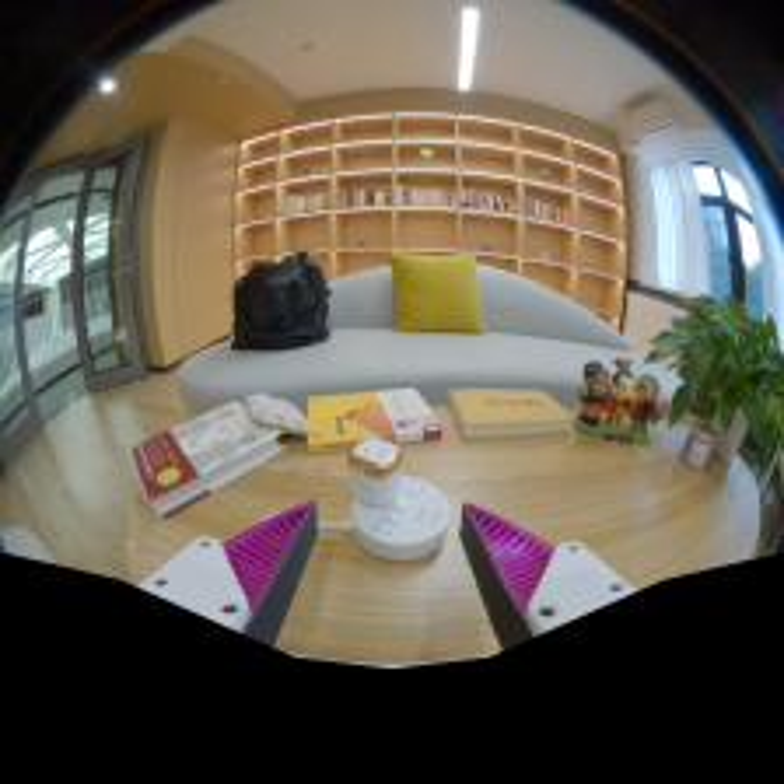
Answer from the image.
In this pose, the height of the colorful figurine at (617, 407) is 4.9 inches.
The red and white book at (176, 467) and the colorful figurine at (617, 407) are 27.4 inches apart.
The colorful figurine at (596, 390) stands 4.4 inches high.
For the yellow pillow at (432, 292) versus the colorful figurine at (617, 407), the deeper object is the yellow pillow.
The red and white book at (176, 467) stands 1.5 inches high.
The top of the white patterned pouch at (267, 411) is 2.4 inches above the table.
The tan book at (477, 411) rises 1.1 inches from the table.
